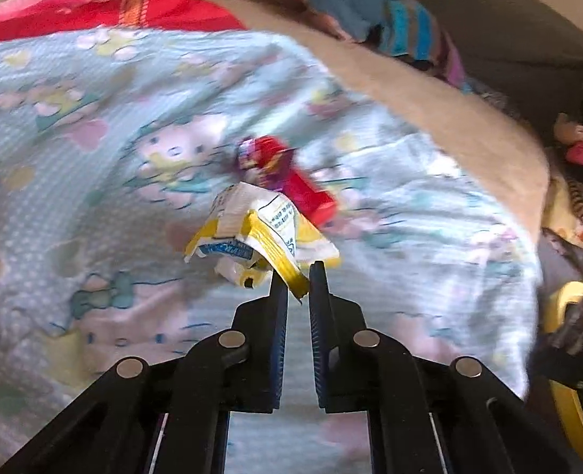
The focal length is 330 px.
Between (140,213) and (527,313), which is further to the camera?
(527,313)

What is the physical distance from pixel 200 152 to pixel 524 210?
0.531 meters

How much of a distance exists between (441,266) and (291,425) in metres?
0.200

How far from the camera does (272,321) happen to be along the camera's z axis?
90 mm

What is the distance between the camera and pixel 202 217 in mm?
231

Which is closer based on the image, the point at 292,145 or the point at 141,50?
the point at 292,145

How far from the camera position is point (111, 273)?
173mm

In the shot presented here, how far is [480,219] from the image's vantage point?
327 mm

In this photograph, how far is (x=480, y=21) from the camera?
111.9 centimetres

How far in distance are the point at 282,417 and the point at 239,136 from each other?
0.794 ft

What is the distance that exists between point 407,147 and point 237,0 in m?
0.976

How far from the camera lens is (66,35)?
27.8cm

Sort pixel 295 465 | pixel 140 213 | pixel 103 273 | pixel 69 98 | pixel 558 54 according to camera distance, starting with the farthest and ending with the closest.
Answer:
pixel 558 54, pixel 69 98, pixel 140 213, pixel 103 273, pixel 295 465

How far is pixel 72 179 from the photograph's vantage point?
17.9cm

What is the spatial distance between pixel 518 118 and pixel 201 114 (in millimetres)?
1383

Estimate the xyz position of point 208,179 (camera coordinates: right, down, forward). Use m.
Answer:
(-0.067, -0.045, 0.257)

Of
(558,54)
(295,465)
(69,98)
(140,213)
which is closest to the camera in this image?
(295,465)

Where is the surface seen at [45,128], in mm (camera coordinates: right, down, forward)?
(-209, -84, 208)

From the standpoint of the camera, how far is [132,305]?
0.543ft

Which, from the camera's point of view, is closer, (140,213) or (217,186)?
(140,213)

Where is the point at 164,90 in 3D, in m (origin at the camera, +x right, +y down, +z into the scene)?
(-0.131, -0.147, 0.293)

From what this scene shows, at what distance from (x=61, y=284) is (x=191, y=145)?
0.551 feet

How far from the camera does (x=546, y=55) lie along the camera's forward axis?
0.976 m
